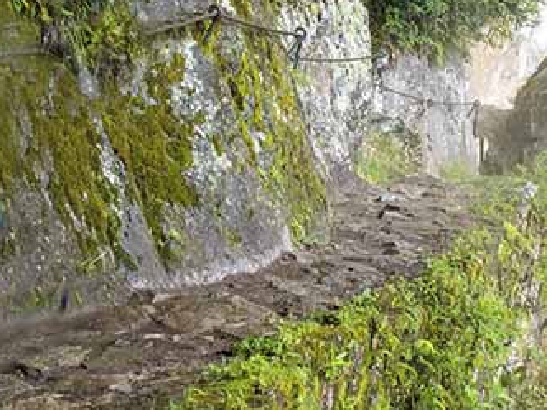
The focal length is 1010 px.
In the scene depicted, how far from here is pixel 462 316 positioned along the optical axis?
15.0ft

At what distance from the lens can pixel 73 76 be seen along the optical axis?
3873mm

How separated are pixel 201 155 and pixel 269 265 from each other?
58 cm

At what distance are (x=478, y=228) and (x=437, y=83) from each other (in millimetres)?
3912

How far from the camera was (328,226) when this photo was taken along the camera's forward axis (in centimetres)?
530

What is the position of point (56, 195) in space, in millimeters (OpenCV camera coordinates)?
(-777, -36, 3617)

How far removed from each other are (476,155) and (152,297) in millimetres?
8162

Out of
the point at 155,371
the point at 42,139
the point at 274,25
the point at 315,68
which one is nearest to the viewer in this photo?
the point at 155,371

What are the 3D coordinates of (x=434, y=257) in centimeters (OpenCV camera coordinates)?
(78, 25, 496)

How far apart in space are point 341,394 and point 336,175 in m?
3.62

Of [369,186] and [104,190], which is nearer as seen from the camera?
[104,190]

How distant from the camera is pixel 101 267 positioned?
3705mm

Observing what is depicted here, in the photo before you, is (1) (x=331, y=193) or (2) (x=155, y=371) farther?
(1) (x=331, y=193)

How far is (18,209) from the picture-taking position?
346 cm

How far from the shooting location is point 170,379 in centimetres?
299

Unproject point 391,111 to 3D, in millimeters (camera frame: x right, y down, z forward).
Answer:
(1011, -810, 8698)

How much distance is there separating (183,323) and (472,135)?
8.06 meters

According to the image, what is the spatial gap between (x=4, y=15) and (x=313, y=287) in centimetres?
164

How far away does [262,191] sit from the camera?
15.3ft

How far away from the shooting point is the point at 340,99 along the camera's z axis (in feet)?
24.4

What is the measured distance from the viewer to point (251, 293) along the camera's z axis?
4.03 m

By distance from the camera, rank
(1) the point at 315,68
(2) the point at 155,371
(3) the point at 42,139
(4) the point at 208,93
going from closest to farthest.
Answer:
(2) the point at 155,371
(3) the point at 42,139
(4) the point at 208,93
(1) the point at 315,68
